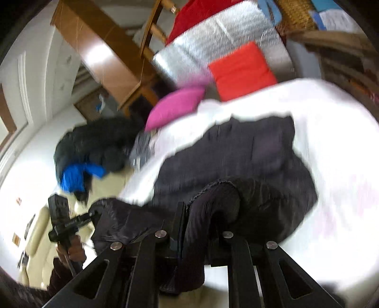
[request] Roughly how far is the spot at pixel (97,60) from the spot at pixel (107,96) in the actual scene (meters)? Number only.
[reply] 3.554
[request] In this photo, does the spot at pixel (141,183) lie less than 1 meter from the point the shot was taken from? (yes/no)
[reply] Yes.
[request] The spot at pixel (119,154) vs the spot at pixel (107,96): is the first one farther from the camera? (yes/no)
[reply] No.
